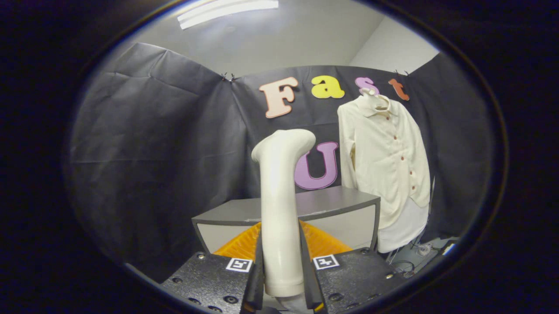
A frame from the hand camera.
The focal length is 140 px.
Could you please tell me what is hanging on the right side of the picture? It is a cream button-up shirt.
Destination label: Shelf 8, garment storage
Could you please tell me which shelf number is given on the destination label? Shelf 8
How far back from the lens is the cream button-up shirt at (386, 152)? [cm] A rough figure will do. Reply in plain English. It's 44 cm away.
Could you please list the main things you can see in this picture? Shirt, colourful letters, black curtains, gripper, white handheld object, grey furniture, ceiling light
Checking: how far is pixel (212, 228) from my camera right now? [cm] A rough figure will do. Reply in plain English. Around 31 cm.
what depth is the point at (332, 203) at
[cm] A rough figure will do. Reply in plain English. It's 35 cm away.
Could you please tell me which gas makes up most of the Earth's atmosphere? Nitrogen makes up most of the Earth's atmosphere.
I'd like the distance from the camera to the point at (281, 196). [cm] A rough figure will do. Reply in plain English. About 13 cm from the camera.
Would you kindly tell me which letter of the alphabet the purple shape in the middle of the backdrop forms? The purple shape forms the letter U.
